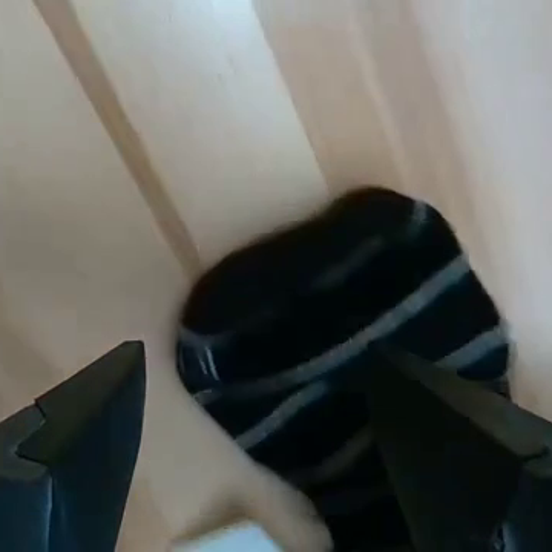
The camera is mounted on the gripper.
Query: Which ways, and how much each, should the gripper shift so its fingertips land on the garment at (358, 278) (cm)?
Result: 2.7 cm to the right, 1.3 cm up and 1.9 cm forward in the gripper frame.
